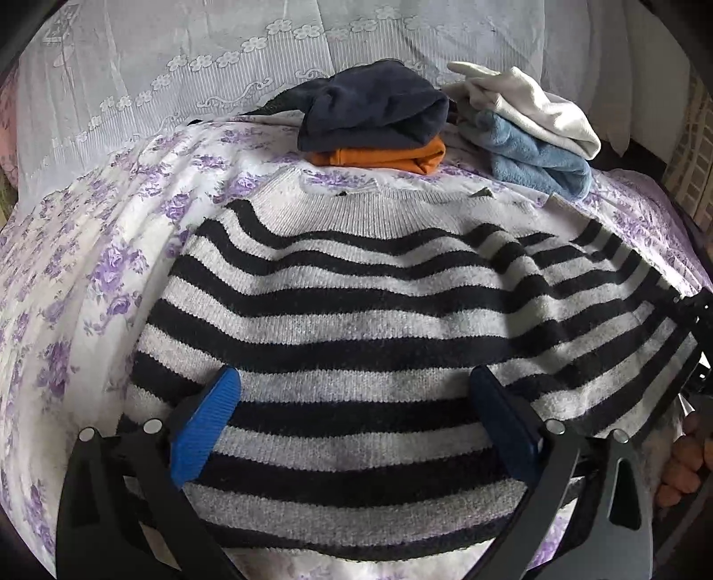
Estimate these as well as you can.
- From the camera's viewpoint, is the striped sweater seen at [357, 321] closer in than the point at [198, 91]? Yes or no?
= Yes.
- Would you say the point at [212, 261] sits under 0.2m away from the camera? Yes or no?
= Yes.
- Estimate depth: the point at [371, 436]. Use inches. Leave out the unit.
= 3.5
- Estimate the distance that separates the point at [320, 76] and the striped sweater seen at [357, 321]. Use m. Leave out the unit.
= 0.562
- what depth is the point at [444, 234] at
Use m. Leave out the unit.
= 0.165
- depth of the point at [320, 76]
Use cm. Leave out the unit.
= 43.6
